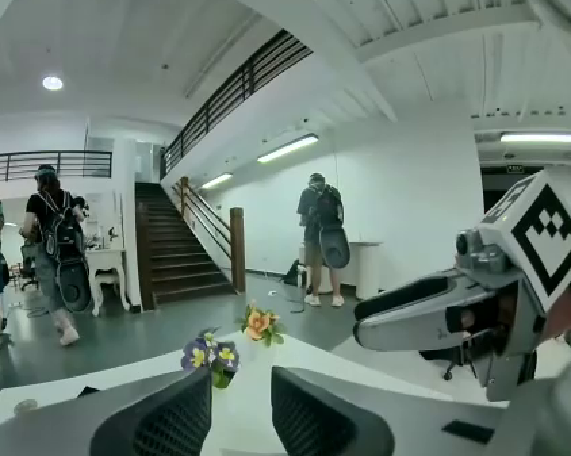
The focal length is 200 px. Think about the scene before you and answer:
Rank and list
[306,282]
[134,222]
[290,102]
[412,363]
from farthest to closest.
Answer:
[306,282]
[290,102]
[134,222]
[412,363]

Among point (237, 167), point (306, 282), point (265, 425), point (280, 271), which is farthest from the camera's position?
point (237, 167)

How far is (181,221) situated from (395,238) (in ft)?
12.530

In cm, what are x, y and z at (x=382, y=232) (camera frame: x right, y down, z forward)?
(130.2, 2.7, 275.8)

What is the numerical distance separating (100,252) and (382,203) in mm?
3559

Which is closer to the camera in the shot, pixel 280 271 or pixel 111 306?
pixel 111 306

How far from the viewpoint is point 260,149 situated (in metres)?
3.807

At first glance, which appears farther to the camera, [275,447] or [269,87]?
[269,87]

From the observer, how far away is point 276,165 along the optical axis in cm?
391.6

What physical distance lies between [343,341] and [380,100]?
2.584 metres

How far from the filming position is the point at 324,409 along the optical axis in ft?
0.201

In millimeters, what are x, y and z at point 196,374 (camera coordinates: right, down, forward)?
(-42, 72, 78)

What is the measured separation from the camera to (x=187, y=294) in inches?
95.07

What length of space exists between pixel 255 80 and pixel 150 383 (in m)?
3.607

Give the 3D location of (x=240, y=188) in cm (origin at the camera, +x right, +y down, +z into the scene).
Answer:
(-96.3, -87.7, 443.3)

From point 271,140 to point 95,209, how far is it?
3.936 m

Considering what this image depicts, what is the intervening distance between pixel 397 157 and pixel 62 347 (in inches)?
165.48

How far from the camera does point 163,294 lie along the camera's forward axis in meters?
2.152

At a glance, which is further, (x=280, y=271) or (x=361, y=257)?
(x=280, y=271)

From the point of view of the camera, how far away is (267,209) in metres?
3.985

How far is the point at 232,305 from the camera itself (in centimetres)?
228.8

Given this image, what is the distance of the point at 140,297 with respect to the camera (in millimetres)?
1824

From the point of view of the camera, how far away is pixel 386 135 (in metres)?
2.762
